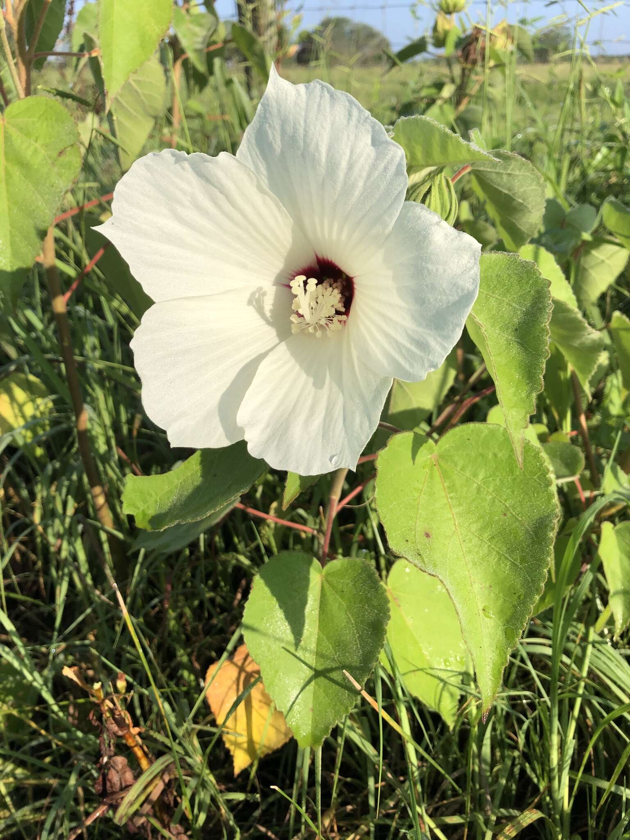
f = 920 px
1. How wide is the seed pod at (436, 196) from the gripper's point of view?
I'd put it at 1.8 cm.
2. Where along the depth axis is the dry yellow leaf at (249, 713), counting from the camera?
Depth: 44.4 cm.
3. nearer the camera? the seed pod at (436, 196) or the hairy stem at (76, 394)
the seed pod
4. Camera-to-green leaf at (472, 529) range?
Around 35.4 cm.
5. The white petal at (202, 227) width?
Maybe 5.6 cm.
